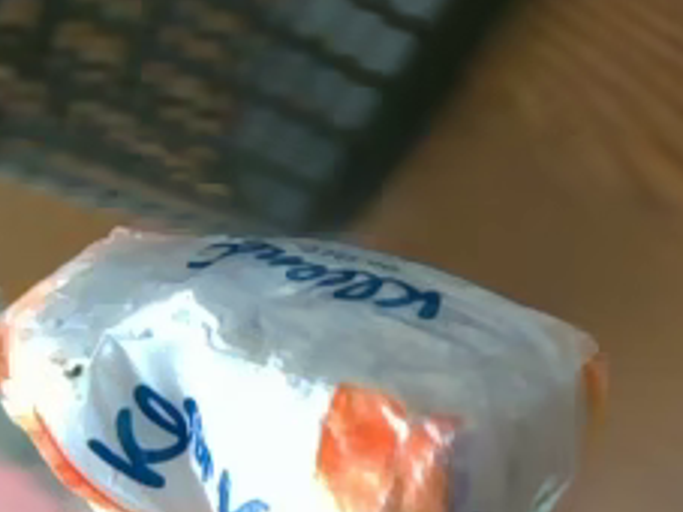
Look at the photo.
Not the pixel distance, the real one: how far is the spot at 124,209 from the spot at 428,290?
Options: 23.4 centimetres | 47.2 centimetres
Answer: 47.2 centimetres
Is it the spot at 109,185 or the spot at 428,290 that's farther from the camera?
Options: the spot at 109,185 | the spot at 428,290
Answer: the spot at 109,185
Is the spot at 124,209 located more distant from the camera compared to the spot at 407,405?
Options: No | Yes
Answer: Yes
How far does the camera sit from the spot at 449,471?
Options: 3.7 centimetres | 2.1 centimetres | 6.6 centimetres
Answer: 6.6 centimetres
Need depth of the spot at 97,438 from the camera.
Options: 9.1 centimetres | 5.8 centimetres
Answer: 9.1 centimetres
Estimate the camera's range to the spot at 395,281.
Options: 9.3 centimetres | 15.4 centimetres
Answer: 9.3 centimetres
